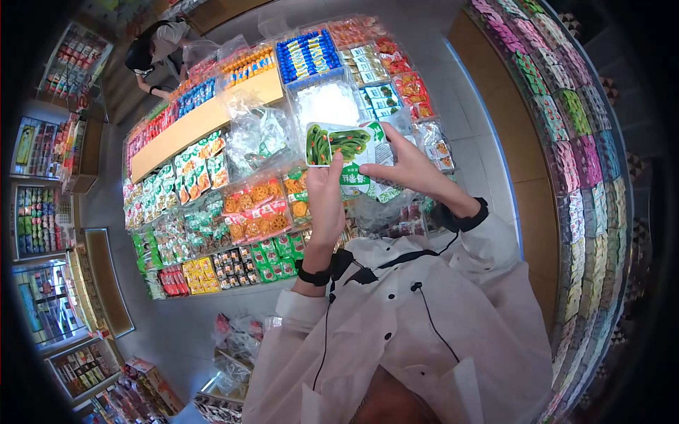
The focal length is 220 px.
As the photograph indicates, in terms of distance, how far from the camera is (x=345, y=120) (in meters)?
0.715

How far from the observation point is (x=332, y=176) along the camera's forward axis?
1.061 ft

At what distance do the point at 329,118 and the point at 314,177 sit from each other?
0.461 meters

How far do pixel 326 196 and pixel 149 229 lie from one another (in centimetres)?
120.7

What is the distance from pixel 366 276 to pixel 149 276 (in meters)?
1.580

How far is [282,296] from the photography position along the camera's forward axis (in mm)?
396

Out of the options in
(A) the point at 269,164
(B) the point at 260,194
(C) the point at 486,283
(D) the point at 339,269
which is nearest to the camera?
(C) the point at 486,283

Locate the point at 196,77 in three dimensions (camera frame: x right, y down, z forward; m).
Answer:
(-0.770, -0.738, 0.830)

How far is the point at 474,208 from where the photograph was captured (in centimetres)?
28.9

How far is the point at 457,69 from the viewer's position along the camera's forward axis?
1.423 m

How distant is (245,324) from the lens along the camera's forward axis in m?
1.557

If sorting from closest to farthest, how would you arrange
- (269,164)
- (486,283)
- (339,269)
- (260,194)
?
(486,283)
(339,269)
(269,164)
(260,194)

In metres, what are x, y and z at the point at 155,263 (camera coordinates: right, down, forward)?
(-1.039, 0.298, 0.891)

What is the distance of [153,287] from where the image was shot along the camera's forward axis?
3.397ft

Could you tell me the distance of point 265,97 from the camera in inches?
23.66

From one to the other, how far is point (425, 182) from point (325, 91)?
0.578 meters

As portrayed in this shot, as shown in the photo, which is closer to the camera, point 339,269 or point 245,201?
point 339,269

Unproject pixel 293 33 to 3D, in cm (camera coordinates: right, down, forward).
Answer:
(-21.6, -88.7, 79.1)

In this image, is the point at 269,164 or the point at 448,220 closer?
the point at 448,220

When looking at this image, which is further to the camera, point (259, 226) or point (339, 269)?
point (259, 226)

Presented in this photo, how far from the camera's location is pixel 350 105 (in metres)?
0.705

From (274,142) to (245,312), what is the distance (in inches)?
65.52

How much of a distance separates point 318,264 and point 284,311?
0.132 metres
